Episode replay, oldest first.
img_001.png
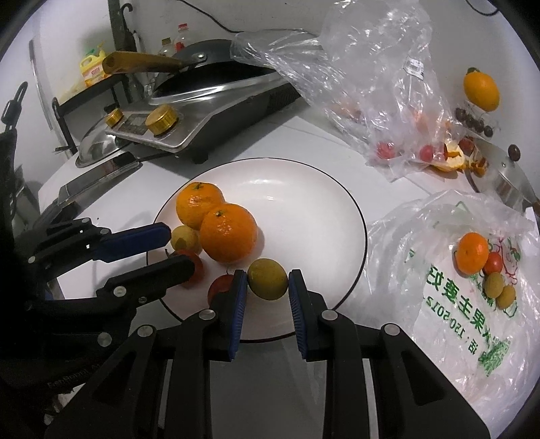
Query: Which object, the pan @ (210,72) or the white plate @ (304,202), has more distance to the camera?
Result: the pan
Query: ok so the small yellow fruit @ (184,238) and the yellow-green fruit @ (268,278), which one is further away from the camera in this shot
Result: the small yellow fruit
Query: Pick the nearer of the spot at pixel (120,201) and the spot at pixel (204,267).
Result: the spot at pixel (204,267)
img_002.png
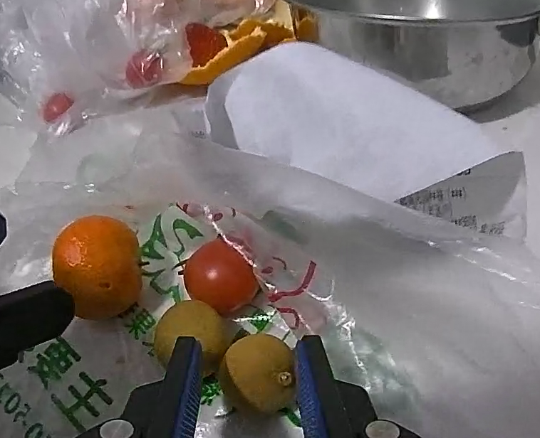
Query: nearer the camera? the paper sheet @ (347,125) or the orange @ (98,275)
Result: the paper sheet
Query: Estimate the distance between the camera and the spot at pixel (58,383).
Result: about 150 millimeters
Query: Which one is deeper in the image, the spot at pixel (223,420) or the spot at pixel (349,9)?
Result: the spot at pixel (349,9)
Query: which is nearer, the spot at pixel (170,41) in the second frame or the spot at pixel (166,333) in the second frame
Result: the spot at pixel (166,333) in the second frame
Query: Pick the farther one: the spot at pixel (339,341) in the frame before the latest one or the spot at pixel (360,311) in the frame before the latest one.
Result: the spot at pixel (360,311) in the frame before the latest one
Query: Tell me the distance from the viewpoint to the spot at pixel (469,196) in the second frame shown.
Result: about 129 millimeters
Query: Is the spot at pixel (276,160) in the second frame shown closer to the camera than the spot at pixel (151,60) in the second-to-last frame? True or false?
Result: true
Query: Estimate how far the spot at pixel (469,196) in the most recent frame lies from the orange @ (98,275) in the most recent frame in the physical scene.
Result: about 128 millimeters
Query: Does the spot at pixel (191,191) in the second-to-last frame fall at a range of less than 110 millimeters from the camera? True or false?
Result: false
